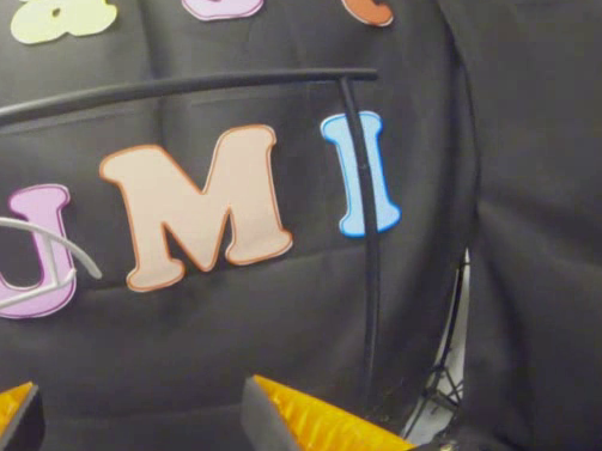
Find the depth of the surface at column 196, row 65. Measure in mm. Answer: 723 mm
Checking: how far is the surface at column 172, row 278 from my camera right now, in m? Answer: 0.721 m
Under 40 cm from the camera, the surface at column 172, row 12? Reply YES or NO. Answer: NO
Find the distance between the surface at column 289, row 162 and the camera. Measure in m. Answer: 0.800 m
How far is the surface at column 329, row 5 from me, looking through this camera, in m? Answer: 0.841 m
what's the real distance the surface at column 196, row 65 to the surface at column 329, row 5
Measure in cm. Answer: 42.2 cm
